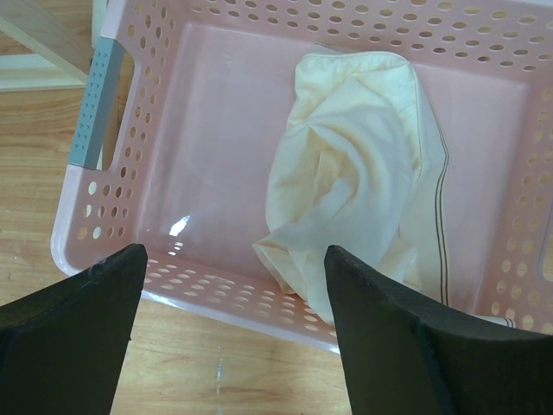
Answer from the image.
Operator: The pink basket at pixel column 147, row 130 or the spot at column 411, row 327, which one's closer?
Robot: The spot at column 411, row 327
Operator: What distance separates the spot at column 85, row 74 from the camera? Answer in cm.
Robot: 25.5 centimeters
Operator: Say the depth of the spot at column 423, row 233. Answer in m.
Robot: 0.280 meters
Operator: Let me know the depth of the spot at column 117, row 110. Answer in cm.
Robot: 23.6 centimeters
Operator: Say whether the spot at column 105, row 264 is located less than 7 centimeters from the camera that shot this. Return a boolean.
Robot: False
